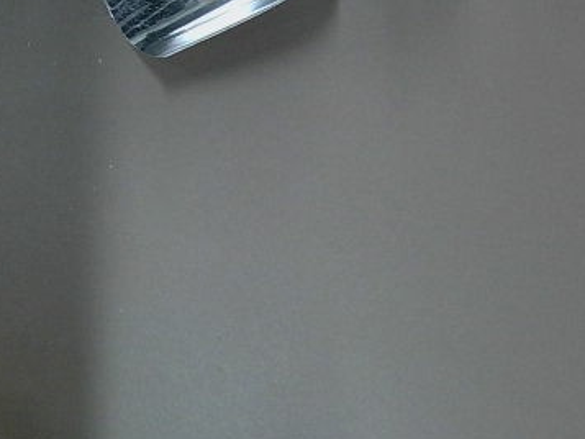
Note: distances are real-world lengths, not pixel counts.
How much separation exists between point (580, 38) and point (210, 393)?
0.308 metres

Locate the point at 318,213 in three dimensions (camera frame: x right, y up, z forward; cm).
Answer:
(1.6, 0.4, 45.6)

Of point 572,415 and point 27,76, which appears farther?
point 572,415

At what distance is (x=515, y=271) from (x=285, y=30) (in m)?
0.200

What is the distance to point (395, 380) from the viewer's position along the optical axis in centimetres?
46.6

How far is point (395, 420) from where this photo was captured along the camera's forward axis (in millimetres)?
468

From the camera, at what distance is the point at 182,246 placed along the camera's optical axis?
453 millimetres

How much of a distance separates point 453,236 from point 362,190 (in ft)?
0.199

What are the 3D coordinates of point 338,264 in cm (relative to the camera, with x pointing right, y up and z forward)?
(2.7, -2.7, 45.9)

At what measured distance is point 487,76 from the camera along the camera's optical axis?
456 mm

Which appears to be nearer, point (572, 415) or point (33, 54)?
point (33, 54)

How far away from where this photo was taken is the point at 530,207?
1.519ft

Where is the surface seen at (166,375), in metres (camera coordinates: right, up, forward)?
(-0.076, -0.094, 0.458)

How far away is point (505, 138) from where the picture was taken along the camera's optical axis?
1.507 ft

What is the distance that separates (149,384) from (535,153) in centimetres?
27.0

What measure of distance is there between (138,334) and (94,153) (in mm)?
112

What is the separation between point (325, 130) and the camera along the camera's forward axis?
0.453m

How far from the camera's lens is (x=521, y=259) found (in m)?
0.465

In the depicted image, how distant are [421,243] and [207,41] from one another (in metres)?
0.176

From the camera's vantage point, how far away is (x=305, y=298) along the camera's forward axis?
0.460m
